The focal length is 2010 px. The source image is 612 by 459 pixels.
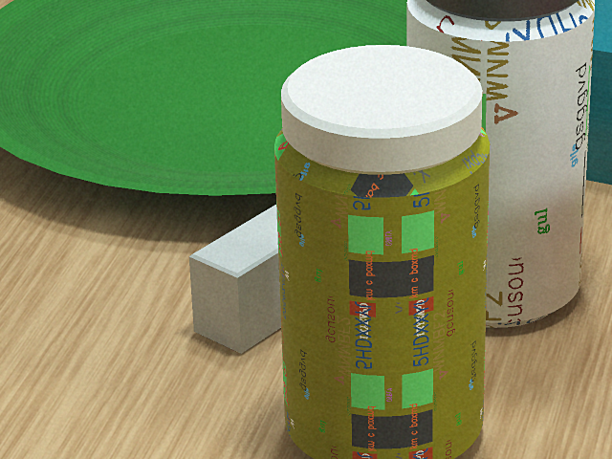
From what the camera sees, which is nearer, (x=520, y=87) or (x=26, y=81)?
(x=520, y=87)

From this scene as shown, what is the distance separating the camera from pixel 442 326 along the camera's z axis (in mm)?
611

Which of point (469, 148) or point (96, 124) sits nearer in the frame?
point (469, 148)

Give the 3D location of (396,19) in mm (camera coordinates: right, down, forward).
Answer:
(41, -96, 919)

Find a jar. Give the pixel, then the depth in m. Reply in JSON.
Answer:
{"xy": [382, 253], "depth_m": 0.592}

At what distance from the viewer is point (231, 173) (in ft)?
2.65

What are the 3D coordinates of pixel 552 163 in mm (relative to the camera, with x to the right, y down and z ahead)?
(83, -22, 680)

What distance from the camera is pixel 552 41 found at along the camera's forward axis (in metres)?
0.66

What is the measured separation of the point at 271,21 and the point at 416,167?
0.36 metres

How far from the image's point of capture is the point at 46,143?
0.81 meters

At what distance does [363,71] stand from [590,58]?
0.347ft

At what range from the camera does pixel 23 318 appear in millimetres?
729

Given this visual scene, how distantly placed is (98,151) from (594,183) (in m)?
0.20

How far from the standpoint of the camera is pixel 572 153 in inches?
26.98

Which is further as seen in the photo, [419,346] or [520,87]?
[520,87]

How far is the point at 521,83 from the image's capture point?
0.66 metres

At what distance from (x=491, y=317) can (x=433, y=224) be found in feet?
0.41

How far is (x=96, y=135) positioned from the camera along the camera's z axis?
842mm
